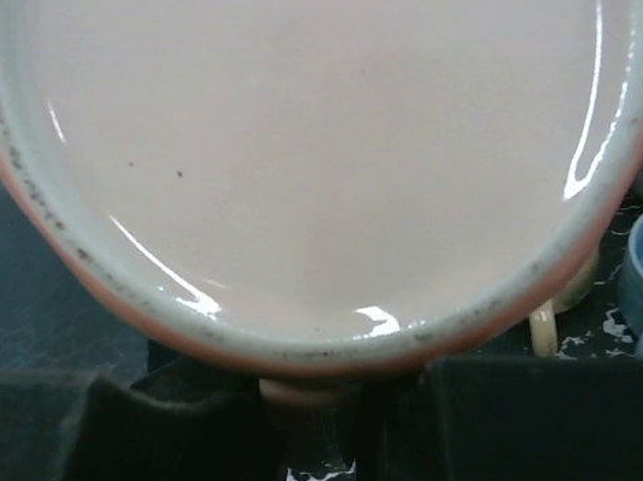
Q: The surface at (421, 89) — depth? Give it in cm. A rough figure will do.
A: ~8 cm
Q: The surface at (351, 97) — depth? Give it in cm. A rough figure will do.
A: ~8 cm
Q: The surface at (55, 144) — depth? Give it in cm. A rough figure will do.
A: ~7 cm
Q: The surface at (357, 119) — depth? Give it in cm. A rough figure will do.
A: ~8 cm
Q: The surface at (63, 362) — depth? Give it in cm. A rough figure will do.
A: ~66 cm
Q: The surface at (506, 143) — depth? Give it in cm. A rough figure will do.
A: ~7 cm
